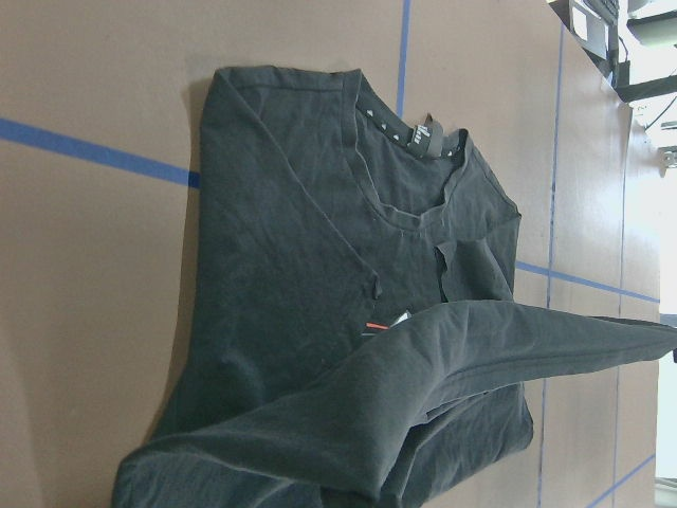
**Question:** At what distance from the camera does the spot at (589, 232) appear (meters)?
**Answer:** 0.887m

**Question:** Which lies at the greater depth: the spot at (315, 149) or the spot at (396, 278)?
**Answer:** The spot at (396, 278)

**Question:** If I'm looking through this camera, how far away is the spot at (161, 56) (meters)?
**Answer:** 0.292m

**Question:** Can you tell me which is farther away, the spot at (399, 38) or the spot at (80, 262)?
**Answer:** The spot at (399, 38)

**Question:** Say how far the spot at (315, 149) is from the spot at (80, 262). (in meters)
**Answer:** 0.188m

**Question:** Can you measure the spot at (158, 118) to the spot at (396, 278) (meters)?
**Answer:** 0.254m

